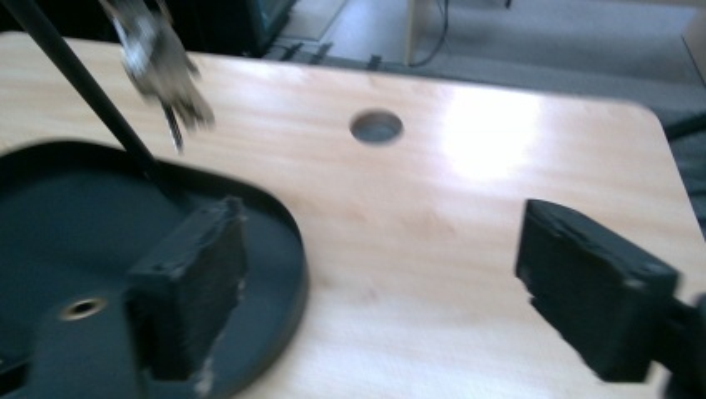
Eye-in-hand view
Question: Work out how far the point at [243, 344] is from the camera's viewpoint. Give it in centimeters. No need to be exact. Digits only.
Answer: 22

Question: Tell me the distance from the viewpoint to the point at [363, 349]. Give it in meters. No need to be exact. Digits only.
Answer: 0.22

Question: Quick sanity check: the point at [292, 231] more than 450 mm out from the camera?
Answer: Nope.

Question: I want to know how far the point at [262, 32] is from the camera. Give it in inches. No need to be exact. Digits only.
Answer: 64

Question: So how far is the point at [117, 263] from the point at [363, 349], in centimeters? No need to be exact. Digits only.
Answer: 19

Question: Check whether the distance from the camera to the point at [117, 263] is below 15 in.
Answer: Yep.

